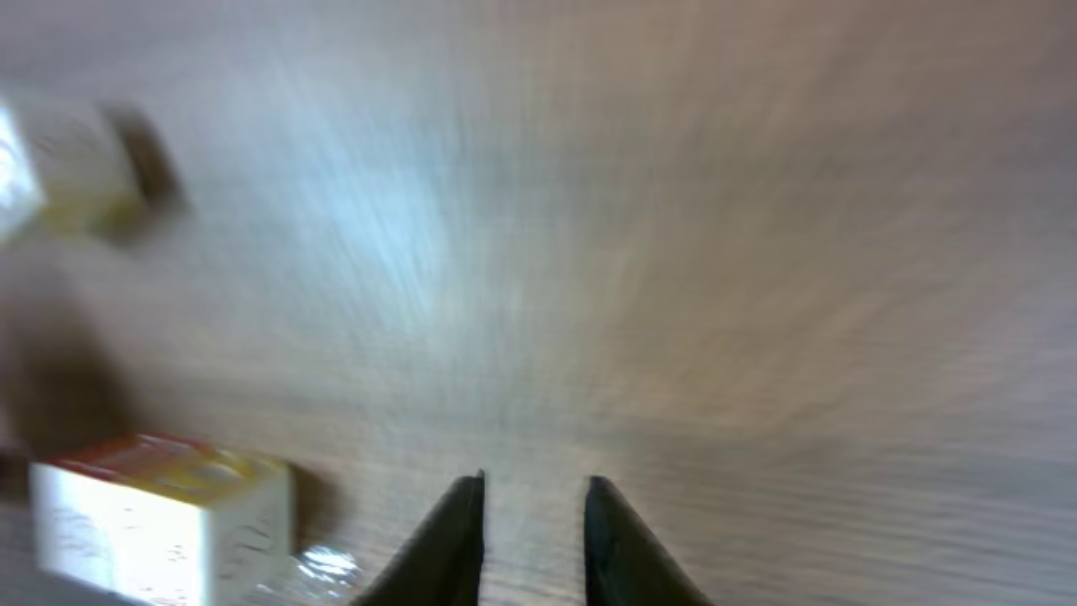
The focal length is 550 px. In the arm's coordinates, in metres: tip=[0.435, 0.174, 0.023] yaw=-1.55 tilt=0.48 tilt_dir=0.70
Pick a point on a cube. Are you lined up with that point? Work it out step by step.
Cube: pixel (162, 510)
Where the gripper would land: (576, 445)
Error right in the picture ≈ -0.095 m
Error up in the picture ≈ -0.018 m
Picture right, in the arm's axes = (cos(yaw), sin(yaw)) = (cos(-1.55), sin(-1.55)) = (0.021, -1.000)
Picture up, in the arm's axes = (-sin(yaw), cos(yaw)) = (1.000, 0.021)
Move = error right · picture right + error up · picture up = -0.095 · (0.021, -1.000) + (-0.018) · (1.000, 0.021) = (-0.020, 0.095) m
Target = tip + move = (0.435, 0.174) + (-0.020, 0.095) = (0.415, 0.269) m
Distance to move = √((-0.020)² + 0.095²) = 0.097 m
Lined up (within 0.02 m)? 0.097 ≥ 0.02, so no
